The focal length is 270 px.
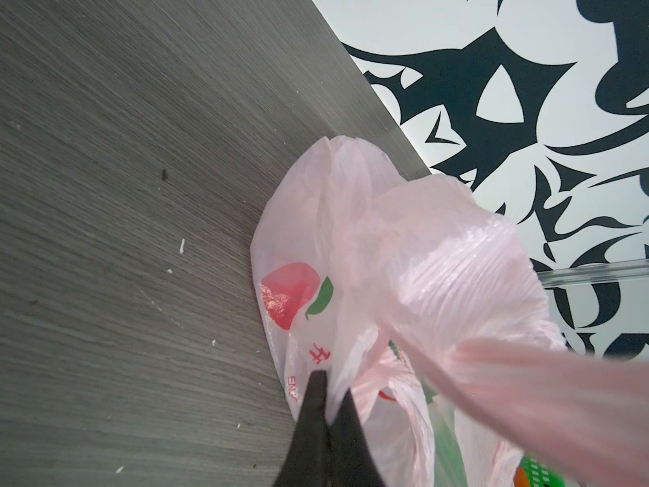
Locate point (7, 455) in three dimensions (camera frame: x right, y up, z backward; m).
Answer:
(-0.141, -0.088, -0.125)

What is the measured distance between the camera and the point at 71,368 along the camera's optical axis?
14.3 cm

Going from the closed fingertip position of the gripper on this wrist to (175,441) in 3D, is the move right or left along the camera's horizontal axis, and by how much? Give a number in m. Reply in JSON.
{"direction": "left", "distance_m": 0.090}

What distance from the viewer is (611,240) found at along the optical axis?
66.8cm

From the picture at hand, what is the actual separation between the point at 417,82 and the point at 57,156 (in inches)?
19.27

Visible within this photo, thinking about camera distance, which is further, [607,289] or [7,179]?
[607,289]

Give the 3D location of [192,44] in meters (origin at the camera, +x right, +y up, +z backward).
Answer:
(-0.113, 0.159, -0.226)

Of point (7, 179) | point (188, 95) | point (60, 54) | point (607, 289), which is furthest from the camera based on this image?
point (607, 289)

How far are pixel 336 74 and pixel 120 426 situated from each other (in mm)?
410

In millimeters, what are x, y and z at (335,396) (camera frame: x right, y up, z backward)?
(3, -41, -81)

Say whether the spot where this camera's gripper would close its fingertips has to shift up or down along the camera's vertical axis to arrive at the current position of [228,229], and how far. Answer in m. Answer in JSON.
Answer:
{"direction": "up", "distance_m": 0.058}

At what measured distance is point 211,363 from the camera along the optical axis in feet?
0.630

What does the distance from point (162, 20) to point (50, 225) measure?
0.171 metres

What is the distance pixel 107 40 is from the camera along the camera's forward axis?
181 millimetres

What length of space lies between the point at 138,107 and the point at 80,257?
0.103 m

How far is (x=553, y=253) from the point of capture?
750mm

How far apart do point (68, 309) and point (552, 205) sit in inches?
32.46

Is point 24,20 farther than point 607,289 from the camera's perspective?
No

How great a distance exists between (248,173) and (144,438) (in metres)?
0.185

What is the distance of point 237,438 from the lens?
0.642 ft

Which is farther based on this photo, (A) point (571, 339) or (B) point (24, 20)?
(A) point (571, 339)

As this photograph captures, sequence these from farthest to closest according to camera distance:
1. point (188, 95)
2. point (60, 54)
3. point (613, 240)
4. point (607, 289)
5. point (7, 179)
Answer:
1. point (607, 289)
2. point (613, 240)
3. point (188, 95)
4. point (60, 54)
5. point (7, 179)

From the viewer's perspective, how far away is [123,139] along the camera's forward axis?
17.7cm

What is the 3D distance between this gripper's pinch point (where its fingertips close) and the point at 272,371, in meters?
0.143

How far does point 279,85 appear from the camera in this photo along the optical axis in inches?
11.52

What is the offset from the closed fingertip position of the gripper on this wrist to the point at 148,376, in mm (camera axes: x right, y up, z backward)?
(-105, -27, -70)

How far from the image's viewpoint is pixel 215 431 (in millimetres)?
187
